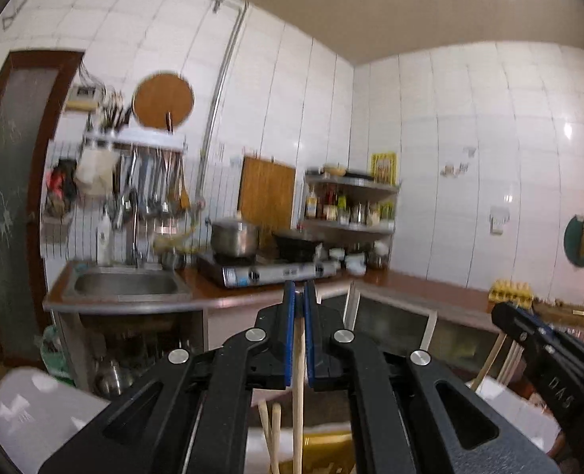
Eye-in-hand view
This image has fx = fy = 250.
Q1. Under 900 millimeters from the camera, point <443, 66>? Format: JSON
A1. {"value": false}

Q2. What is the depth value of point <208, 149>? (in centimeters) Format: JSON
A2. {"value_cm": 132.8}

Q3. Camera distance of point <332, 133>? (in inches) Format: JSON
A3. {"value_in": 79.6}

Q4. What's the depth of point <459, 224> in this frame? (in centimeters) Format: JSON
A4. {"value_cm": 143.7}

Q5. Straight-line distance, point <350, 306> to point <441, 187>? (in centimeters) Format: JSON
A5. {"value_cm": 108.1}

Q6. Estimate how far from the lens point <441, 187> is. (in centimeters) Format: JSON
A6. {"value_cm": 154.0}

